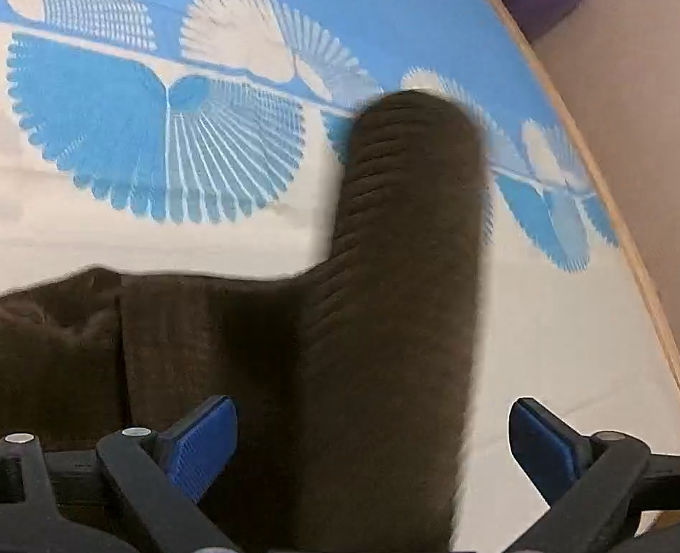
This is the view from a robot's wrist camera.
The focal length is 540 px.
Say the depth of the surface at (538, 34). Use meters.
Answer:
1.389m from the camera.
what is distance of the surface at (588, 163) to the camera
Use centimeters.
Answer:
I'd estimate 95.8cm.
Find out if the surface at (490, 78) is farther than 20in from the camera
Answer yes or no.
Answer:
yes
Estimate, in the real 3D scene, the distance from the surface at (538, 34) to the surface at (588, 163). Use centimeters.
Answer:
Roughly 66.1cm.
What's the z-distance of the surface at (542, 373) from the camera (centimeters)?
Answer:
The depth is 56.2cm.
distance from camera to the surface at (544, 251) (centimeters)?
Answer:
Looks like 71.2cm.
